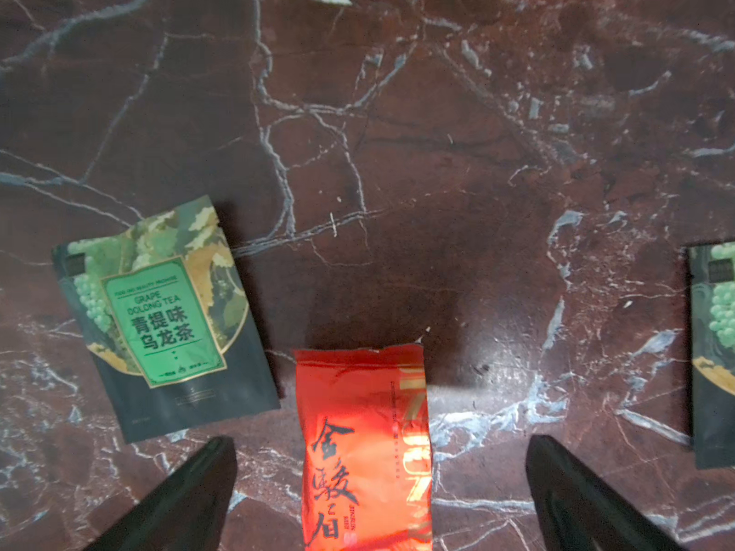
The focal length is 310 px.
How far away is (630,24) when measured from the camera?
4.33 inches

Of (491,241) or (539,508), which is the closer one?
(539,508)

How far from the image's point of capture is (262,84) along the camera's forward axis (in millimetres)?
125

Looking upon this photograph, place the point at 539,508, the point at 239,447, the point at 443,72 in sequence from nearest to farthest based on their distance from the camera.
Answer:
the point at 539,508, the point at 443,72, the point at 239,447

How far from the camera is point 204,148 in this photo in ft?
0.429

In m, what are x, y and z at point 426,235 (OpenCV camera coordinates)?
(0.025, -0.016, 0.128)

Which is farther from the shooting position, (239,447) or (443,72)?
(239,447)

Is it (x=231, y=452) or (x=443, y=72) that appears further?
(x=443, y=72)

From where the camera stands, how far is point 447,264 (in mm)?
129

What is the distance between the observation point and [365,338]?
0.138 m

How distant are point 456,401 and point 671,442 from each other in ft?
0.319

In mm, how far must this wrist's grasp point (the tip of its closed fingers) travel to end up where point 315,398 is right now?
41

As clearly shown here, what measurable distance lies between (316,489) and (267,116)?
143 mm

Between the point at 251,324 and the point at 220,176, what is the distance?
0.060 meters

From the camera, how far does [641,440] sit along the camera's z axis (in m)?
0.133

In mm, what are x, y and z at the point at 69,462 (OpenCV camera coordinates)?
(-148, 87, 160)

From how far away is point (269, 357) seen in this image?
5.61 inches

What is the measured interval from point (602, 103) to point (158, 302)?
0.640 feet

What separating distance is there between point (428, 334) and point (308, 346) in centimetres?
5.4

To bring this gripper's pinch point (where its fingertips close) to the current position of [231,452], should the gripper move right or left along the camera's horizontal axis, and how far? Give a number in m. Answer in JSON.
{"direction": "left", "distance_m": 0.045}

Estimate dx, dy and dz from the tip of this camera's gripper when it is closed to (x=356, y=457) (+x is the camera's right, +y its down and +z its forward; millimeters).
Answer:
(-8, 18, 29)

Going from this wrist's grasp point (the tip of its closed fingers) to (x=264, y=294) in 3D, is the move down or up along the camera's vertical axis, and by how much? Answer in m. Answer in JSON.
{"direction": "up", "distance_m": 0.042}

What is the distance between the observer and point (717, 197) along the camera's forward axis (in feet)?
0.380

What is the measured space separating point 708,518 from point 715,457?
1.33 inches

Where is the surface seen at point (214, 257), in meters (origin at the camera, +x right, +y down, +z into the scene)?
(-0.064, -0.007, 0.132)

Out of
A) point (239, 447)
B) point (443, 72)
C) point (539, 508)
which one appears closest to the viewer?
point (539, 508)

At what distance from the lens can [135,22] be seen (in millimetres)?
126
